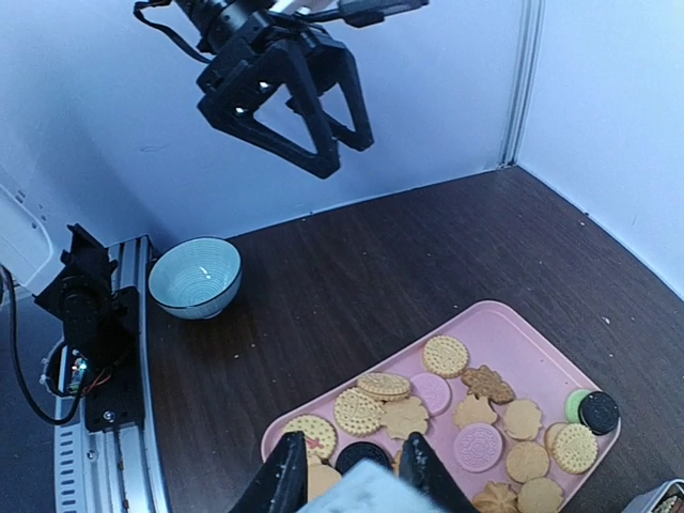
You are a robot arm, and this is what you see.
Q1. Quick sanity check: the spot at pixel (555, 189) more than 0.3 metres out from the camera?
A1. Yes

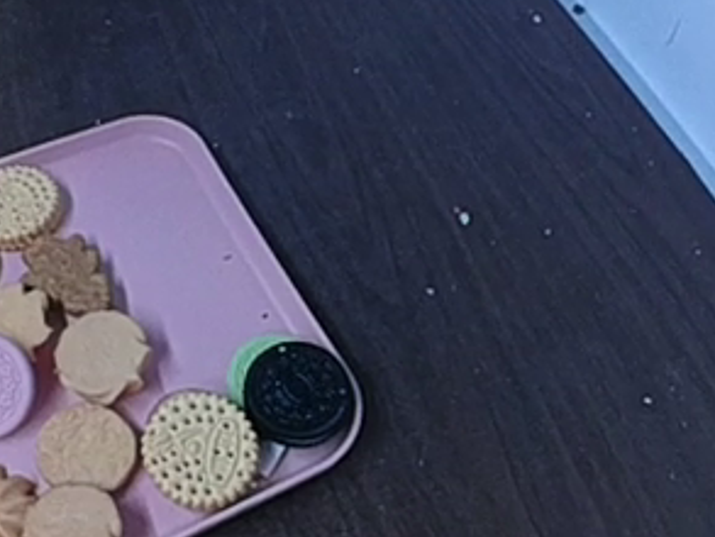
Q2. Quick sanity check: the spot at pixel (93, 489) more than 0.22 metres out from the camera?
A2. Yes

